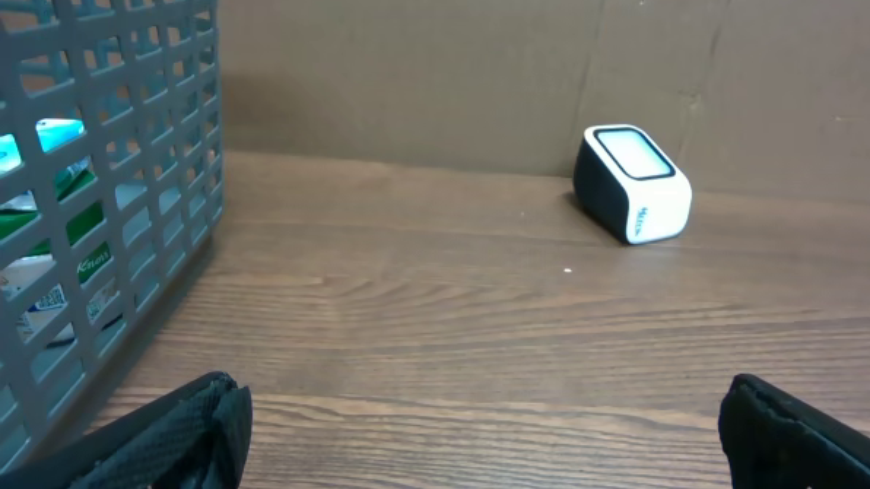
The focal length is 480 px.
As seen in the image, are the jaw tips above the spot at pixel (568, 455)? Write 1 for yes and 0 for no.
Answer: 1
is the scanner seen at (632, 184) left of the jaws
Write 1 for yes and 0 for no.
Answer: 0
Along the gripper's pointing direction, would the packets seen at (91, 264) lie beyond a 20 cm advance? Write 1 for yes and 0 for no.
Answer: 0
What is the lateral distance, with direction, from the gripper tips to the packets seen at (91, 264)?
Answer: left: 187 mm
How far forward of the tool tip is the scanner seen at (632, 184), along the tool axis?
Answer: 378 mm
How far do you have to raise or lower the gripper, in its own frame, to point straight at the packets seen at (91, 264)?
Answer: down: 45 mm
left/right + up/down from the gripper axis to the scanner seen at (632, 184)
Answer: right: 164 mm, down: 93 mm
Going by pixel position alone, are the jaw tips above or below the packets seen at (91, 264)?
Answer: below
